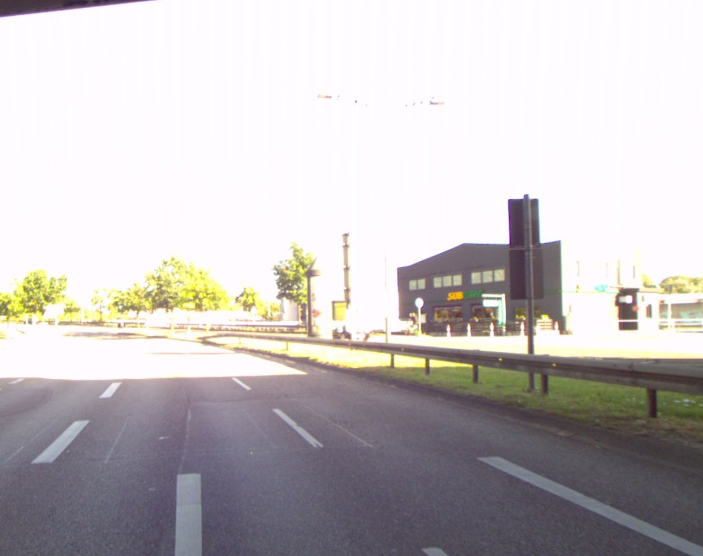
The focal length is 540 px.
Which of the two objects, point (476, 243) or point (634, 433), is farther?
point (476, 243)

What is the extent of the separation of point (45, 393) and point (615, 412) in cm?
1244

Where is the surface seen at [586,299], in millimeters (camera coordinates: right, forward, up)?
(17332, 48057, -1928)

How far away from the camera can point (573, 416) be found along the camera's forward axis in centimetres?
851

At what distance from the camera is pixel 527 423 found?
8.33 m

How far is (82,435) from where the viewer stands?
24.7 feet

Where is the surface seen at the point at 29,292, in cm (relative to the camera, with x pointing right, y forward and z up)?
(-3357, 4951, -125)

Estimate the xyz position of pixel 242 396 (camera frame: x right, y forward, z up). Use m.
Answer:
(-2.51, 11.66, -2.67)

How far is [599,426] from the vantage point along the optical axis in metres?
7.79

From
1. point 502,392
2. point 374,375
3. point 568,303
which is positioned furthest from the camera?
point 568,303

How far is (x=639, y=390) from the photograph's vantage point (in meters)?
7.43

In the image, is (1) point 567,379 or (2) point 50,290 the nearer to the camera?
(1) point 567,379

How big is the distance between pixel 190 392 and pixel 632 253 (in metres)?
47.7

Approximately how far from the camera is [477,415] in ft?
30.8

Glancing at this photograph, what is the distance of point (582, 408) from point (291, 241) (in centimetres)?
4856

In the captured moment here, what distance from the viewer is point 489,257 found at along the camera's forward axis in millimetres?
51772

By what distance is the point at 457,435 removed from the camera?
26.1 feet

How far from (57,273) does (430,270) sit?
125 ft

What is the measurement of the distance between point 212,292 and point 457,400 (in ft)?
142

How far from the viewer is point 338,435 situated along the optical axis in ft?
25.4

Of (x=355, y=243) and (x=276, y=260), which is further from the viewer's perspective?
(x=276, y=260)

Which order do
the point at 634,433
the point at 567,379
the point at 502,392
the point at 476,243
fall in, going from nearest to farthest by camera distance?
the point at 634,433, the point at 567,379, the point at 502,392, the point at 476,243

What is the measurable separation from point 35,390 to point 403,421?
1062 cm
